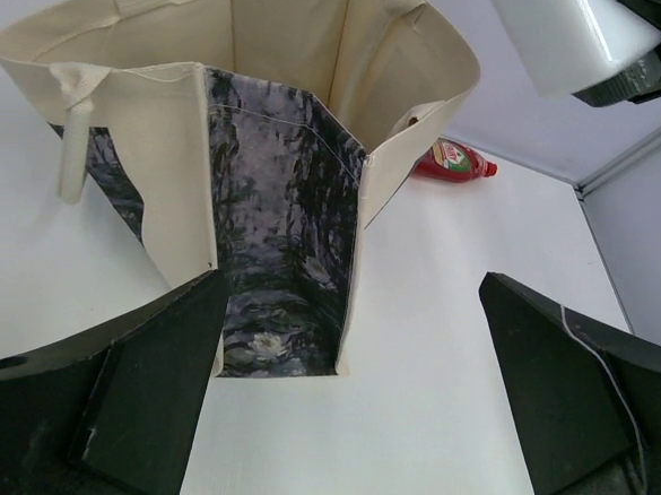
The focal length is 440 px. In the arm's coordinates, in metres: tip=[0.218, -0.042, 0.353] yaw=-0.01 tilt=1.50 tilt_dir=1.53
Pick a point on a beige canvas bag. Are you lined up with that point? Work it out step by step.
Beige canvas bag: pixel (244, 90)
Going straight down, the gripper lands at: (184, 443)
Error right in the picture ≈ -0.047 m (as if seen from straight overhead; perspective puts the point's pixel right of the landing spot)
Error up in the picture ≈ 0.171 m
Picture right, in the arm's axes = (cos(yaw), sin(yaw)) = (cos(-0.01), sin(-0.01)) = (1.000, -0.010)
Picture up, in the arm's axes = (-sin(yaw), cos(yaw)) = (0.010, 1.000)
Move = error right × picture right + error up × picture up = -0.047 × (1.000, -0.010) + 0.171 × (0.010, 1.000) = (-0.045, 0.171) m
Goal = tip + move = (0.218, -0.042) + (-0.045, 0.171) = (0.173, 0.129) m
Distance to move = √((-0.045)² + 0.171²) = 0.177 m
Lined up (within 0.02 m)? 0.177 ≥ 0.02, so no
